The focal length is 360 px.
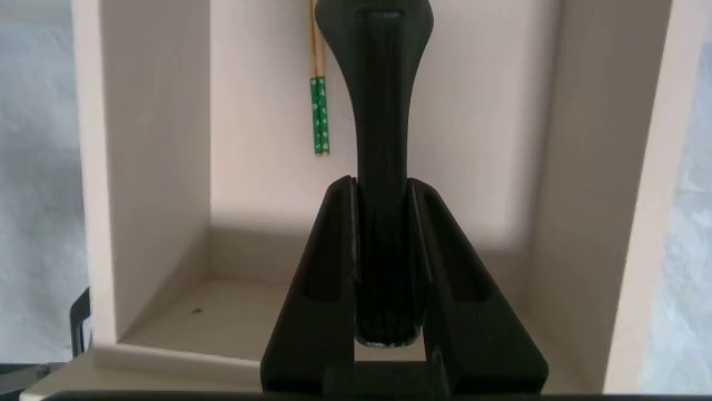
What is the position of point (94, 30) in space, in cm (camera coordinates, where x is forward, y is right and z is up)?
(22.8, -16.5, 10.7)

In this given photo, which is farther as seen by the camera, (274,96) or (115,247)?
(274,96)

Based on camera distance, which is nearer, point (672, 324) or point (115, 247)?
point (115, 247)

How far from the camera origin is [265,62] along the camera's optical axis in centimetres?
37.5

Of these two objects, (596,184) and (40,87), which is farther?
(40,87)

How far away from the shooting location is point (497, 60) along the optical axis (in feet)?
1.170

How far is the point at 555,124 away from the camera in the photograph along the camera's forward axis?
31.8 centimetres

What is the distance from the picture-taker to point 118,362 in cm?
24.9

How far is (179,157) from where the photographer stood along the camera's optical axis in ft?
1.055

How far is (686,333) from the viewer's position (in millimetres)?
706

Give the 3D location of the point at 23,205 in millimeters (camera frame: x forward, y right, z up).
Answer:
(851, -781, -13)

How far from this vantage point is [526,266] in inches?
14.25

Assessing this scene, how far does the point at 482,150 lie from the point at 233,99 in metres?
0.260

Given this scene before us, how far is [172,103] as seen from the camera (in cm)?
30.7

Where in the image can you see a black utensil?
(378,100)

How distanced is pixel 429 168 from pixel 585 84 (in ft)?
0.497

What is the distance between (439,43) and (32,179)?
971 mm

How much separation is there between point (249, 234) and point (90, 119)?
0.190 metres
